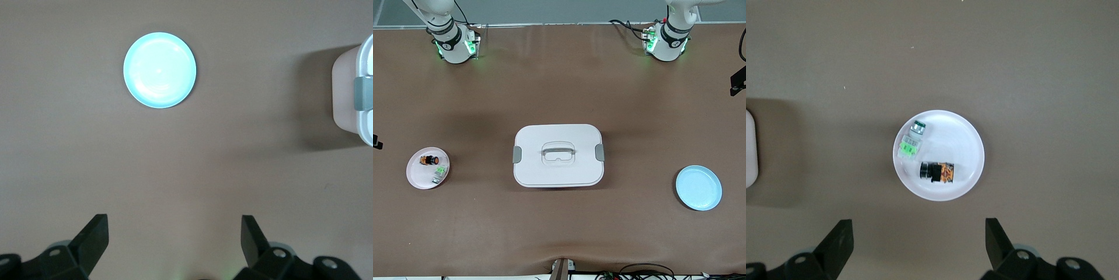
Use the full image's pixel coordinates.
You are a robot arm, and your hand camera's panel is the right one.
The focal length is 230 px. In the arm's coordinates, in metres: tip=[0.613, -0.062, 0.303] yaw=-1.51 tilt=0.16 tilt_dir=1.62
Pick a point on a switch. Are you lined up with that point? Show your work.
Switch: pixel (910, 142)
Spot straight below the gripper: (950, 153)
Error right in the image ≈ -0.076 m
Error up in the image ≈ 0.025 m
Image right, in the arm's axes = (cos(yaw), sin(yaw)) = (cos(-1.51), sin(-1.51)) = (0.061, -0.998)
Image up, in the arm's axes = (-sin(yaw), cos(yaw)) = (0.998, 0.061)
Move = error right · image right + error up · image up = -0.076 · (0.061, -0.998) + 0.025 · (0.998, 0.061) = (0.020, 0.077) m
Target = tip + move = (0.613, -0.062) + (0.020, 0.077) = (0.633, 0.015) m
Length of the move = √(0.020² + 0.077²) = 0.080 m
Lined up (within 0.02 m)? 0.080 ≥ 0.02, so no
